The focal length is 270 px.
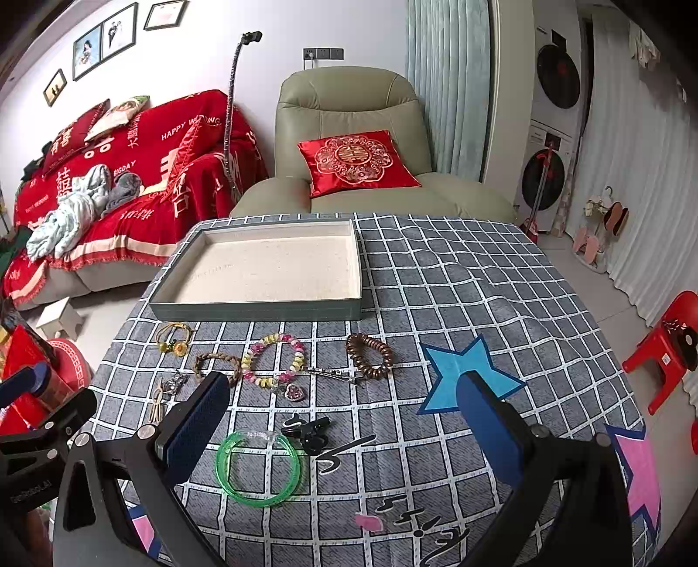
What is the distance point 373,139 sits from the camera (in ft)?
3.31

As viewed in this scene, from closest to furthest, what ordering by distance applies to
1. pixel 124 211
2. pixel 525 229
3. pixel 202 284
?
pixel 202 284
pixel 124 211
pixel 525 229

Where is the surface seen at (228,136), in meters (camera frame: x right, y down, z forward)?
(-0.395, -0.563, 0.751)

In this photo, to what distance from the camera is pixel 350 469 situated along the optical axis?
19.4cm

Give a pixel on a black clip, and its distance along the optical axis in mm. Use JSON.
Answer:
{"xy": [308, 432], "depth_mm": 206}

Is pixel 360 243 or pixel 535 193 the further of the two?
pixel 535 193

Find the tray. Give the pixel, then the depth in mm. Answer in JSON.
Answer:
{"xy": [262, 311], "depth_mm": 308}

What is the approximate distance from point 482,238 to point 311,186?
2.679 ft

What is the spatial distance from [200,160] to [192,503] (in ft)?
3.44

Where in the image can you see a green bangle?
(258, 468)

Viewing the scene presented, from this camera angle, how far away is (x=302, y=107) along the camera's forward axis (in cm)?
106.6

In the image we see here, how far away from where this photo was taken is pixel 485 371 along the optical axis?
262 mm

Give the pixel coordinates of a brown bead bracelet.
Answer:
(369,356)

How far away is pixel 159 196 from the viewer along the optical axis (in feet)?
3.34

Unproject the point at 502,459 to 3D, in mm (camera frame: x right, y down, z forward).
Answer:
(50, 50, 61)

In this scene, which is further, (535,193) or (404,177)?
(535,193)

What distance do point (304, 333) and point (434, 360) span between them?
0.15 meters

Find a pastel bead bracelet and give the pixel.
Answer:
(274, 360)

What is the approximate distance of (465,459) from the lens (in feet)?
0.63

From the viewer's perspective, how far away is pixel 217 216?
903mm

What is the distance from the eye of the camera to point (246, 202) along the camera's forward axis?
2.596 ft

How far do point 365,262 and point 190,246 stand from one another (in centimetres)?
31.0
